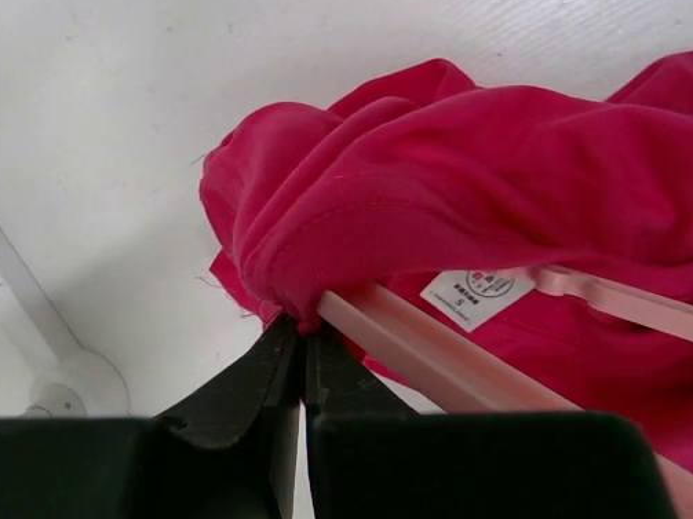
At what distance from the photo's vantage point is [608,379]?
203mm

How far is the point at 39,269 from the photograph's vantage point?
0.339 meters

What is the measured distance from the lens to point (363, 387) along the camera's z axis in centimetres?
9.0

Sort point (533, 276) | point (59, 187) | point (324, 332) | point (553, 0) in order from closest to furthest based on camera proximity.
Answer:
1. point (324, 332)
2. point (533, 276)
3. point (553, 0)
4. point (59, 187)

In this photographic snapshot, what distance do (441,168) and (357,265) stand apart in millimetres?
45

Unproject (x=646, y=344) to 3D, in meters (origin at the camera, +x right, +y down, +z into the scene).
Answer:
(0.108, 0.031, 0.197)

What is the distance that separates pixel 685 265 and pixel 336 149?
4.71 inches

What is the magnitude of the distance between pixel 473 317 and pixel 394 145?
7.5 centimetres

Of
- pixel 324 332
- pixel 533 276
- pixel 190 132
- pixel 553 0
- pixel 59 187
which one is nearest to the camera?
pixel 324 332

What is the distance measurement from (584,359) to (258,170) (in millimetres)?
138

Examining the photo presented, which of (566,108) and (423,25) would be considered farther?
(423,25)

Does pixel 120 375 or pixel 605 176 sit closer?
pixel 605 176

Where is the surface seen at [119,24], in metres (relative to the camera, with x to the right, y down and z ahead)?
(-0.118, -0.122, 0.274)

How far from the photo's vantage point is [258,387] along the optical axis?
90 mm

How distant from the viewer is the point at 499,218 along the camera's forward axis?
16.6 cm

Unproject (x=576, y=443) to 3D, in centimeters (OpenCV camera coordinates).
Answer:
(1.4, 1.1, 3.3)

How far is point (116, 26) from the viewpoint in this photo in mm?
275

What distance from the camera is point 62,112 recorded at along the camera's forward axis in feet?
0.982

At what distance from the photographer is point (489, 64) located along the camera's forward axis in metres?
0.230

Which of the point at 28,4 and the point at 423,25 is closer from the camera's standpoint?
the point at 423,25

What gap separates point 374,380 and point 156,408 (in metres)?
0.290

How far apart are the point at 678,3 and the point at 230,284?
22.9cm

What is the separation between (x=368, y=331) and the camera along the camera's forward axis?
11.8 centimetres
